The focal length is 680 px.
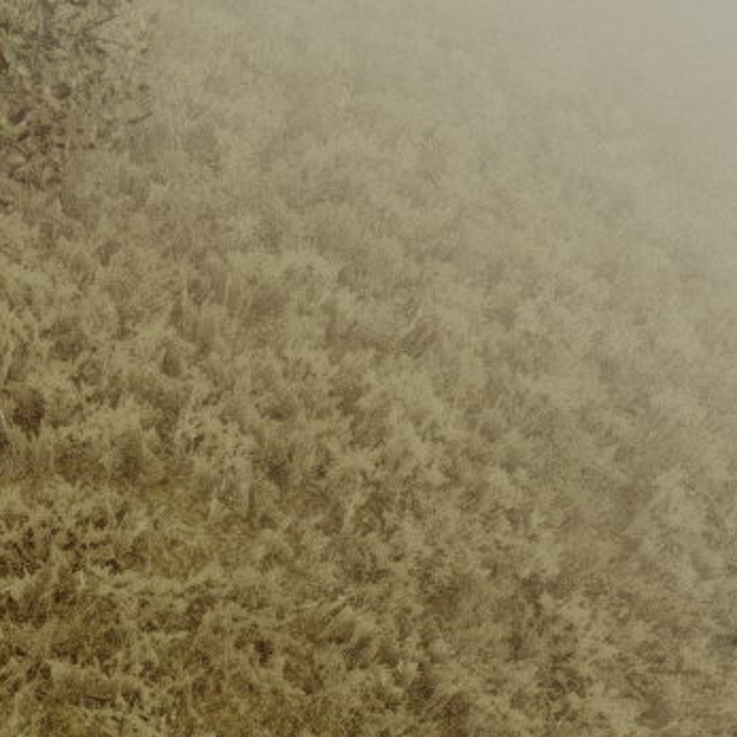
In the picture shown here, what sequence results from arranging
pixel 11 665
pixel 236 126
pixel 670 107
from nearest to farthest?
pixel 11 665 → pixel 236 126 → pixel 670 107

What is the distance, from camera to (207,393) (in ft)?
16.0

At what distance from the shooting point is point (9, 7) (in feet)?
16.3

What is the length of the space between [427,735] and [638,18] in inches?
648

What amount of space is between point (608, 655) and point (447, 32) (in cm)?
1055

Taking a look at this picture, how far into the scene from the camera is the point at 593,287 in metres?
8.32

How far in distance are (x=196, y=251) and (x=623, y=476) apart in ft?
14.1

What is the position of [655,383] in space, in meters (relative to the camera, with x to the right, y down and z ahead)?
(2.83, 0.24, 7.56)

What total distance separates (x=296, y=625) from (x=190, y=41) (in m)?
6.81

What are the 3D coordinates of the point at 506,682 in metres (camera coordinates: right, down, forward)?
(0.90, 2.09, 4.40)

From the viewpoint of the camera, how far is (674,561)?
598 cm

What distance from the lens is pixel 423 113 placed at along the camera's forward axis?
9823 mm

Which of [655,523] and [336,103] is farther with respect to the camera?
[336,103]

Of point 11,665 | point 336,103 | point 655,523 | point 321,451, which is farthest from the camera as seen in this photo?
point 336,103

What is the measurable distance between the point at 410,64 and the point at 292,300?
199 inches

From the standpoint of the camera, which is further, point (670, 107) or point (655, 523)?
point (670, 107)

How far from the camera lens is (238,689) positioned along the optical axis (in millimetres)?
3814

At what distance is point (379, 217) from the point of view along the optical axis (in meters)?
8.30

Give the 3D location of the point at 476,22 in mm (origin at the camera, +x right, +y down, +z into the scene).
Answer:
(1566, -5390, 12610)

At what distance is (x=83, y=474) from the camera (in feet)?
13.9

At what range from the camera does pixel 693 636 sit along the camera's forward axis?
5650mm

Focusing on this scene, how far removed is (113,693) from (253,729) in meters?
0.84
